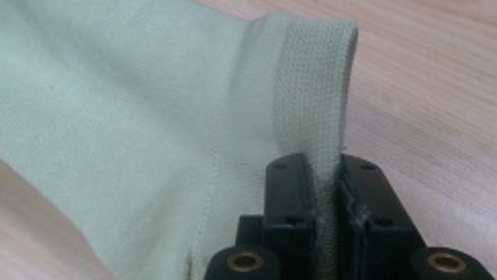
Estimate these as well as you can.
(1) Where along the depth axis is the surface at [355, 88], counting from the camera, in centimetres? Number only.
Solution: 19.3
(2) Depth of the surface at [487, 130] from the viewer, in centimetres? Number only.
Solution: 18.0
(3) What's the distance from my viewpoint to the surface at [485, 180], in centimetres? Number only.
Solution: 17.1
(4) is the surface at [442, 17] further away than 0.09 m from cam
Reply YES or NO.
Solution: YES
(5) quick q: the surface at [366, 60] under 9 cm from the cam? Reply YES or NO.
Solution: NO
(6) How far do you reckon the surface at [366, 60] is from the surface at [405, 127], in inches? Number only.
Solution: 1.4
